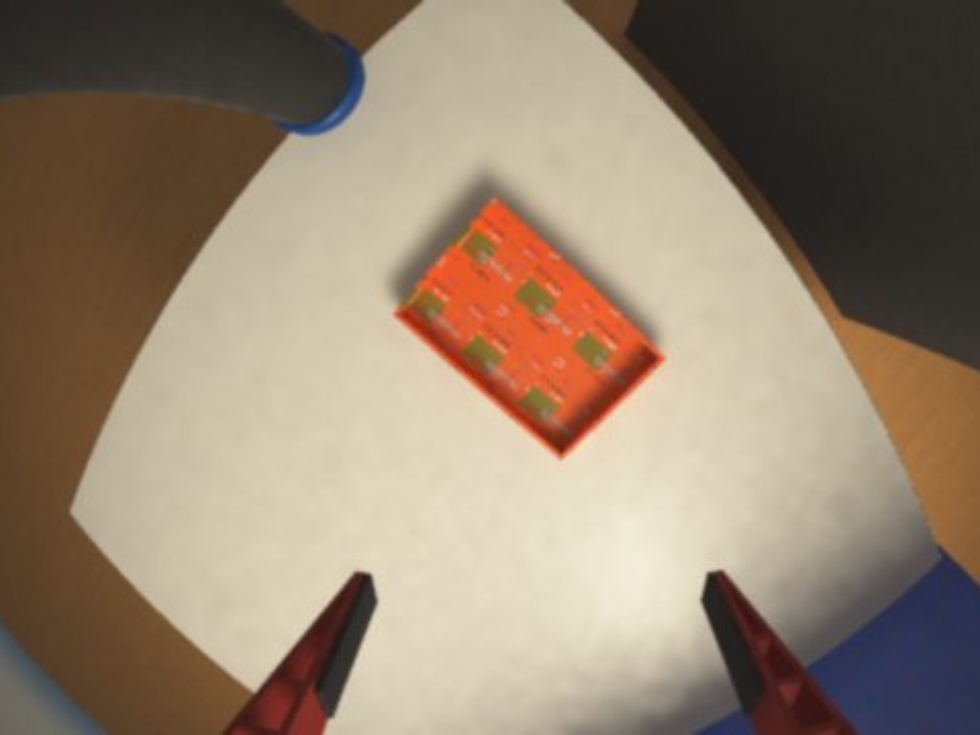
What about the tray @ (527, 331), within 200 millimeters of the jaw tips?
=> no
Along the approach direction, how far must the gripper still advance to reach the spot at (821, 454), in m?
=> ~0.290 meters
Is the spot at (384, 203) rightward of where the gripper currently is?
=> no
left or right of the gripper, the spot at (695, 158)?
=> right
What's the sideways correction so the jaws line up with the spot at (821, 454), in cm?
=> 27.7 centimeters to the right
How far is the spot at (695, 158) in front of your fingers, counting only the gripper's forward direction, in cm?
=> ~29.1 centimeters
